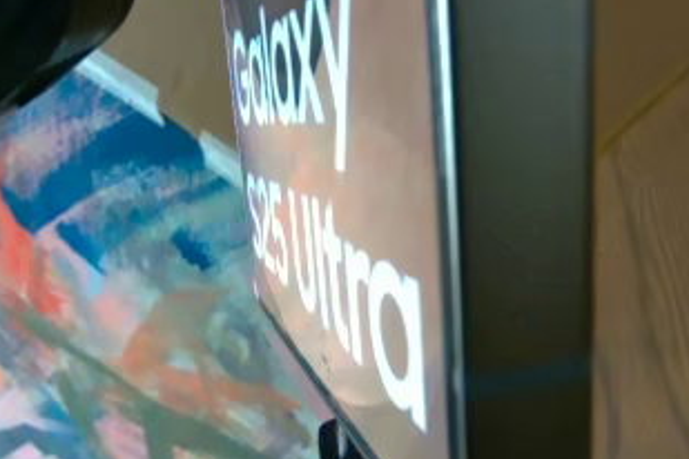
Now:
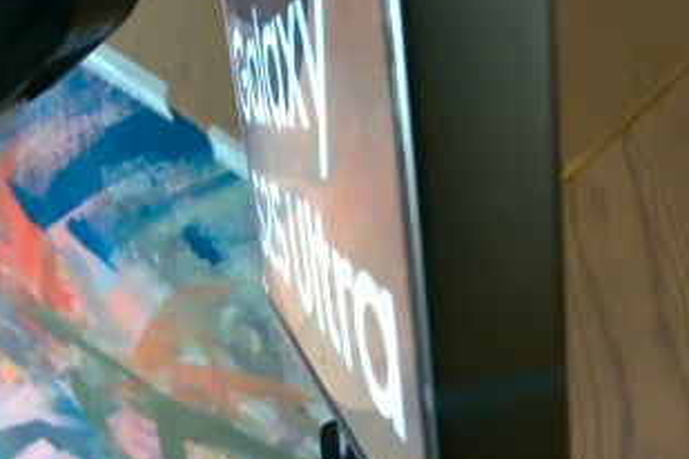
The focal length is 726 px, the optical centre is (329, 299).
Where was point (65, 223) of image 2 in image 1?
[54, 227]
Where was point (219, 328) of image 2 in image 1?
[208, 334]
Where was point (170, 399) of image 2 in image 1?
[158, 405]
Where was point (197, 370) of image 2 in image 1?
[185, 376]
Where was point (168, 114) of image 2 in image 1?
[159, 119]
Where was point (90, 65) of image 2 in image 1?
[82, 70]
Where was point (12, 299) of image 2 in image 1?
[0, 303]
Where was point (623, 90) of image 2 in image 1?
[612, 101]
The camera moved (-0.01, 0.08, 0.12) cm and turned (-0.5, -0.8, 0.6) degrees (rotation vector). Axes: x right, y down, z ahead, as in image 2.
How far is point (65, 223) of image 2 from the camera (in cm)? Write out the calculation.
In image 1: (54, 227)
Lens distortion: small
Without the rotation = (54, 227) rotated by (0.5, 0.8, -0.6) degrees = (65, 224)
Shift in y = 224 - 223 = 1 px, too small to triangulate
Depth by eye ≈ 96.7 cm
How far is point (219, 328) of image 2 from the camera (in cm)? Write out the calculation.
In image 1: (208, 334)
Lens distortion: small
Without the rotation = (208, 334) rotated by (0.5, 0.8, -0.6) degrees = (219, 329)
Shift in y = 329 - 328 = 1 px, too small to triangulate
Depth by eye ≈ 103.2 cm
